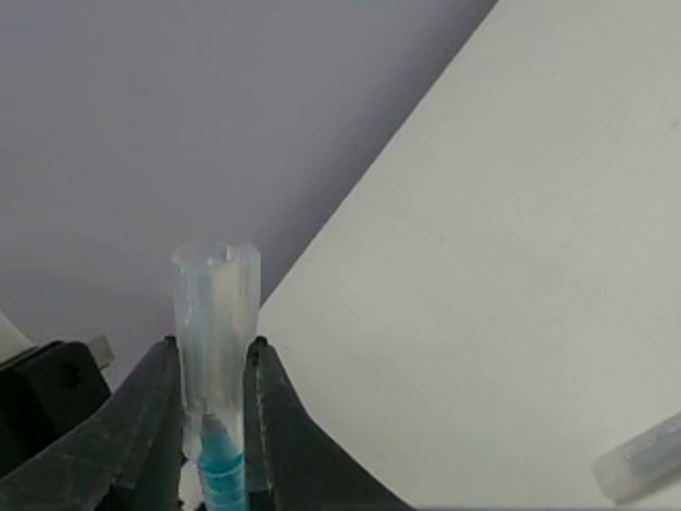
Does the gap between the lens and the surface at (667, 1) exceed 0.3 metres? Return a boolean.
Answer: true
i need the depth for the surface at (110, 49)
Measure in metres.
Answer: 0.726 metres or so.
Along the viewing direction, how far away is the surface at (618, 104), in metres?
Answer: Close to 0.616 metres.
